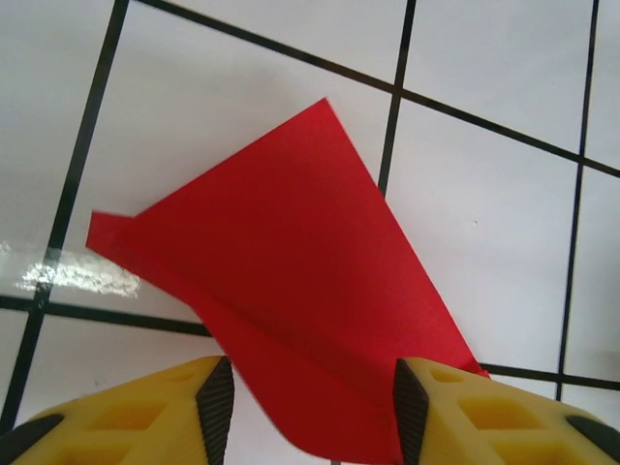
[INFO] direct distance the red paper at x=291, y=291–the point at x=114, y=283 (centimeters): 5.5
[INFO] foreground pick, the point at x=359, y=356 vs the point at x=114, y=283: point at x=114, y=283
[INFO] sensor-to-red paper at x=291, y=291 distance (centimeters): 13.0
